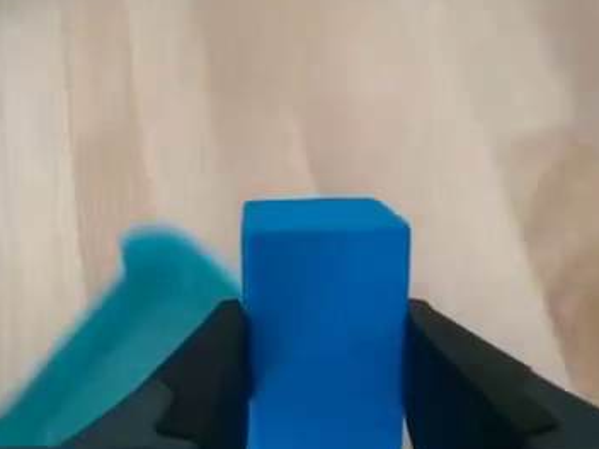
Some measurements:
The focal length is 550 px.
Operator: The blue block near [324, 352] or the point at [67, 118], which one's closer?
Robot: the blue block near [324, 352]
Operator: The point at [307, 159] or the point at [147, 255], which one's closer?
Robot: the point at [147, 255]
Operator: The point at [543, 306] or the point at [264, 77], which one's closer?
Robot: the point at [543, 306]
